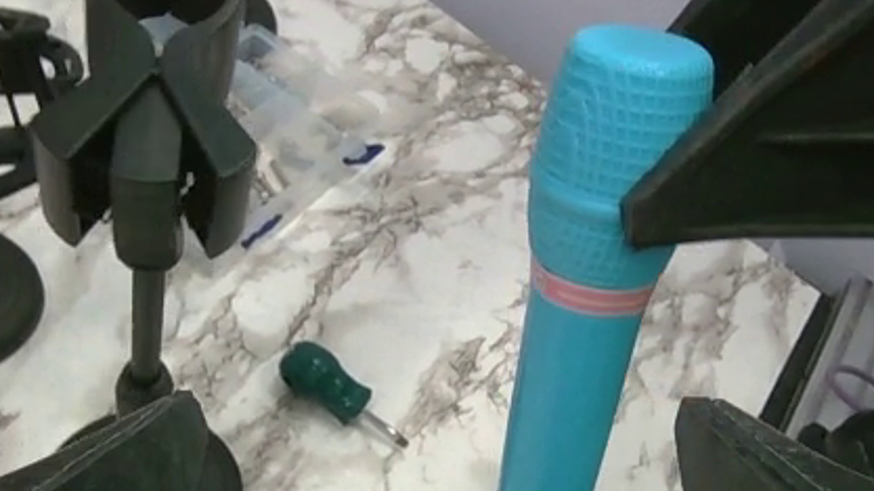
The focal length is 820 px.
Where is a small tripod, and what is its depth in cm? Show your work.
Position in the image: (141, 150)
Edge pixels: (39, 169), (254, 155)
Apparent size = sqrt((254 - 39)^2 + (169 - 155)^2) = 215 px
True size ≈ 5.3 cm
Depth = focal length * true size / apparent size = 820 * 5.3 / 215 = 20.2 cm
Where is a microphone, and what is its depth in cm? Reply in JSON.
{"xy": [629, 91], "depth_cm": 18.9}
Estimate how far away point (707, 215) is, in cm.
19.4
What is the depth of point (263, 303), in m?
0.567
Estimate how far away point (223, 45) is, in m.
0.231
